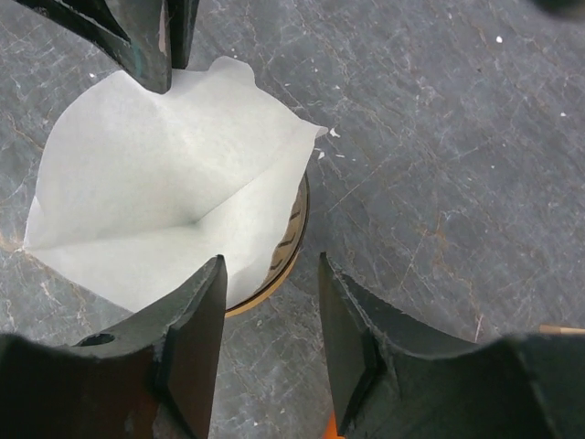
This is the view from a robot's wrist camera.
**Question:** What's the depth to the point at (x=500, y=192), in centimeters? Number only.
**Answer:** 37.8

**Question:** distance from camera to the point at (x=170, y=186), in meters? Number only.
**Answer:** 0.181

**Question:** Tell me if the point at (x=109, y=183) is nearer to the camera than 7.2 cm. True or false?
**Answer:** False

